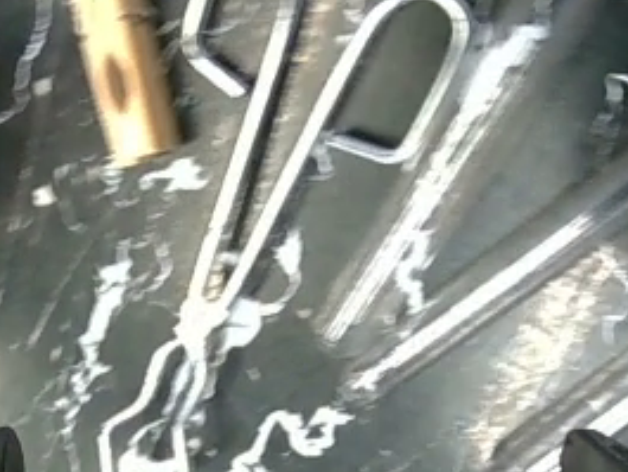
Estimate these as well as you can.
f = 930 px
What's the camera depth reading for the point at 212,202? I need it in m. A rough figure will do. Leave out the unit.

0.29

Camera-to-point at 69,162 range? I need it in m. A rough figure will do. Leave out the unit.

0.30

What's the depth to the point at 340,304? I need it in m. A rough figure will do. Leave out the unit.

0.28

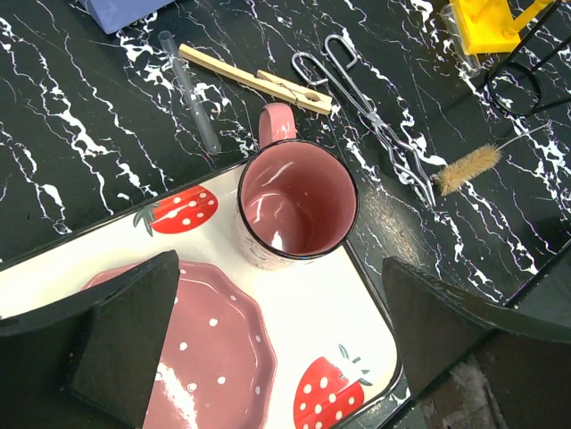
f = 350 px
What's the camera depth reading for the point at 442,208? I need it in m. A rough figure will do. Leave out the unit.

0.40

Camera-to-point at 419,166 range? I need it in m. A rough figure will do. Leave out the unit.

0.40

What's the depth to the point at 259,276? I need it in m. A rough figure will do. Leave out the unit.

0.34

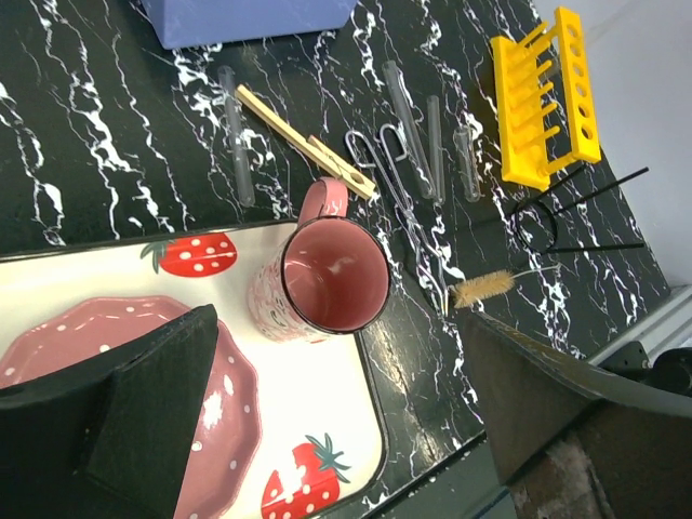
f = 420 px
What's the camera depth reading for the point at 162,501? I need it in m. A rough figure will do. Leave out the unit.

0.10

Camera-to-point at 200,293 range? I need it in m. A rough figure will do. Leave out the unit.

0.37

What's the depth to the point at 93,266? I need it in m. A rough figure will do. Leave out the unit.

0.34

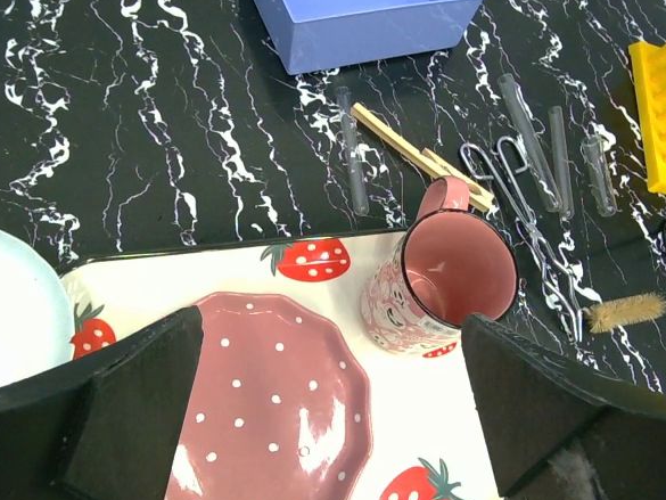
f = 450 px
What's the camera depth reading for the point at 162,245? I need it in m. A rough figure will do. Leave out the unit.

0.39

Camera-to-point at 172,205 range? I need it in m. A rough figure will do. Leave out the unit.

0.41

What's the depth to the point at 553,230? I need it in m. A rough figure will do. Leave out the unit.

0.47

